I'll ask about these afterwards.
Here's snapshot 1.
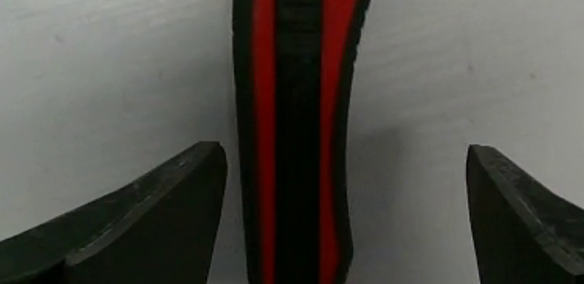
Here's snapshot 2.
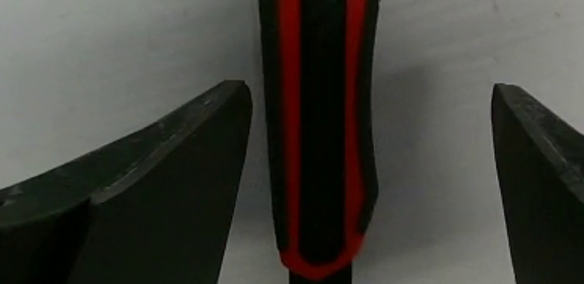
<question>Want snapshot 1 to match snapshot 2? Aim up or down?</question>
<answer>down</answer>
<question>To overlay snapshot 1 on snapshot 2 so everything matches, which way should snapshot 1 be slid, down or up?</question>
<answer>up</answer>
